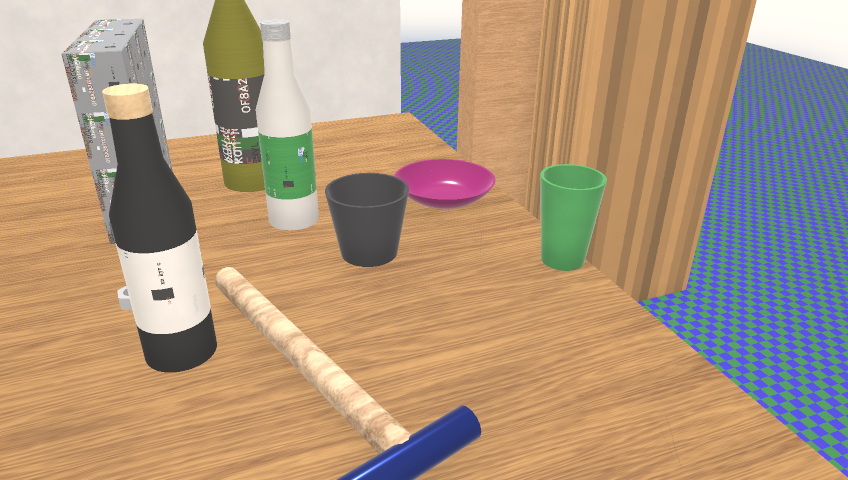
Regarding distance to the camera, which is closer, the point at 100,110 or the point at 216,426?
the point at 216,426

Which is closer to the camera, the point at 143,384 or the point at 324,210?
the point at 143,384

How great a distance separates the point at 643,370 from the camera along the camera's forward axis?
550mm

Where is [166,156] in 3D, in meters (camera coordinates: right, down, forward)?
(-0.336, -0.109, 0.847)

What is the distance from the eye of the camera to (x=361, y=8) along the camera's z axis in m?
1.122

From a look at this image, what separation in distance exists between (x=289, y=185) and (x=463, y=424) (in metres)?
0.383

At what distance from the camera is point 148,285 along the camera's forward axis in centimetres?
49.9

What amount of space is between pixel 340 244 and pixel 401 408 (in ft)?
0.775

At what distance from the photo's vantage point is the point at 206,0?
1026 mm

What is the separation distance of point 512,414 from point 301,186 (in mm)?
374

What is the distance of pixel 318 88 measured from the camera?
3.798 feet

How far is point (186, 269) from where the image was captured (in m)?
0.508

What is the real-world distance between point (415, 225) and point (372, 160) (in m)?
0.216

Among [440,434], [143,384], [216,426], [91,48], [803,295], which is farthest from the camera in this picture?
[803,295]

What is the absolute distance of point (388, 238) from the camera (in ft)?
2.227

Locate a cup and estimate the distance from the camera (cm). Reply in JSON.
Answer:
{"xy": [569, 213], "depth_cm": 65.0}

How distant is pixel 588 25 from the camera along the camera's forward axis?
1568 mm

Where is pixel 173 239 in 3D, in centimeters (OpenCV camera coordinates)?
(-19.0, 0.0, 49.0)

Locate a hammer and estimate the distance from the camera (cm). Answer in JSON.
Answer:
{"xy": [351, 399], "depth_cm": 48.1}
